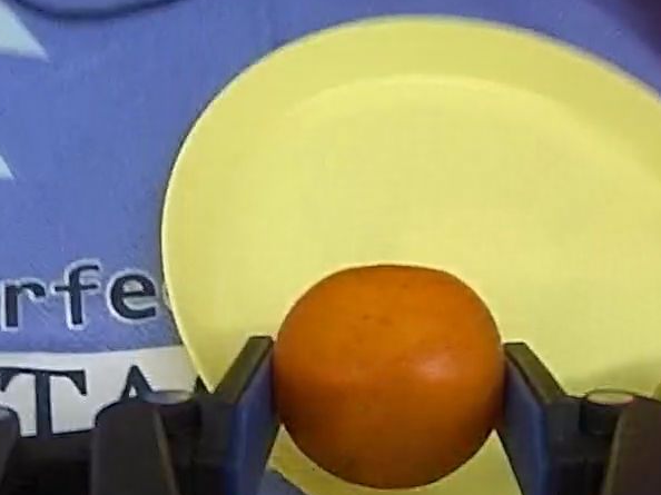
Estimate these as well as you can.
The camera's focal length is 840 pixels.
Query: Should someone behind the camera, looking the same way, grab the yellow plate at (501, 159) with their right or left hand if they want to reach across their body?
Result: Left
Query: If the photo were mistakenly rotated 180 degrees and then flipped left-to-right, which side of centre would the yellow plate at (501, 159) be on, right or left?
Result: Right
